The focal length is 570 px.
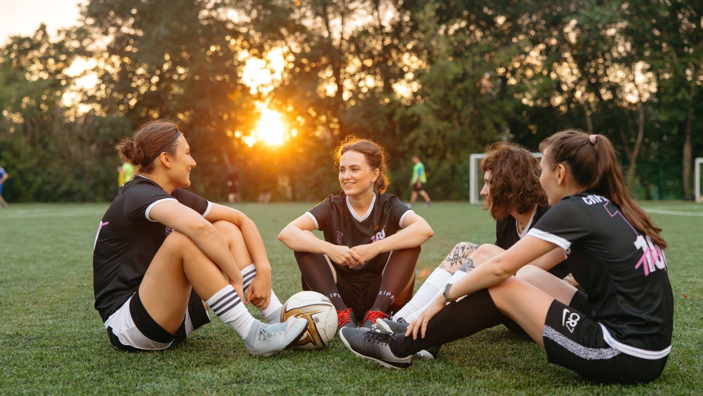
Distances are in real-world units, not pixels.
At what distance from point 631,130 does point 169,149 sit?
29.2m

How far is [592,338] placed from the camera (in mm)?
2385

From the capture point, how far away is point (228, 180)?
94.3ft

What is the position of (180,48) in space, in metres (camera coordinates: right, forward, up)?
(-9.25, 31.06, 8.05)

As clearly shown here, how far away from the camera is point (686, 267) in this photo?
6.36m

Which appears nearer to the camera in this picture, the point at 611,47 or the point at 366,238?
the point at 366,238

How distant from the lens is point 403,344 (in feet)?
9.02

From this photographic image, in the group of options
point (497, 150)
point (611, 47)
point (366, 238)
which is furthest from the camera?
point (611, 47)

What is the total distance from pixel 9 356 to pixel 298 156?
2727 centimetres

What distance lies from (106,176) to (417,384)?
3102 centimetres

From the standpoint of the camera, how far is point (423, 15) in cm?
2708

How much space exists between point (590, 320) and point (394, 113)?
89.3ft

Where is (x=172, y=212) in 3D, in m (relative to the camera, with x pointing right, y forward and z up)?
(-0.87, 2.79, -0.07)

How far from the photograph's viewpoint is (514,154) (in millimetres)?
3334

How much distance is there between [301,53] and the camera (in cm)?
2978

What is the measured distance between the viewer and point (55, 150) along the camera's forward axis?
3222 cm

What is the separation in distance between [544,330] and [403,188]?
25674 millimetres

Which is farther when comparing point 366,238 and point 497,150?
point 366,238

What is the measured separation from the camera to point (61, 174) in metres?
31.1

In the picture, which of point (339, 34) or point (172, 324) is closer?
point (172, 324)

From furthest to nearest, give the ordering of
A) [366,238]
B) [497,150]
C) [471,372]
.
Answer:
[366,238] > [497,150] > [471,372]

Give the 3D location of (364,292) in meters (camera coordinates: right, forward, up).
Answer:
(0.09, 3.96, -0.65)

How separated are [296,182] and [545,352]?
27.0 metres
